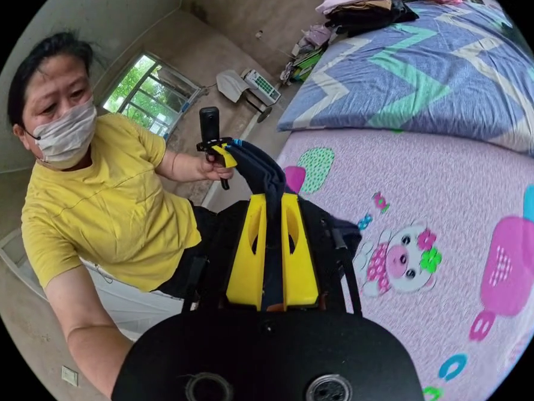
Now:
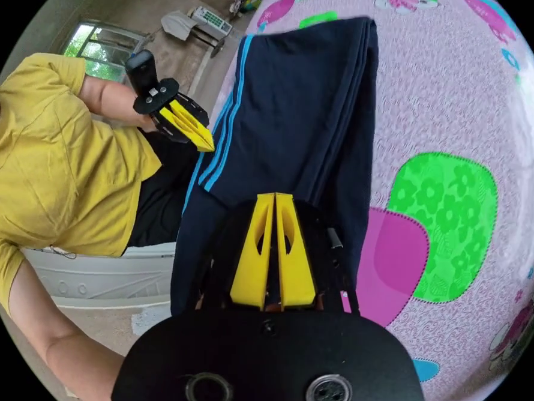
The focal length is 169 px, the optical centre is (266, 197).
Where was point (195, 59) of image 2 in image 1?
[243, 120]
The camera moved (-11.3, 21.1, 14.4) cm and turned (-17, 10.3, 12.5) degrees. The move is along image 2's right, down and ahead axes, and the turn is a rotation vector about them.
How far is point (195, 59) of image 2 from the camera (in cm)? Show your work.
Match in image 1: (243, 120)
Lens distortion: too large to triangulate
Depth by eye: about 192.8 cm
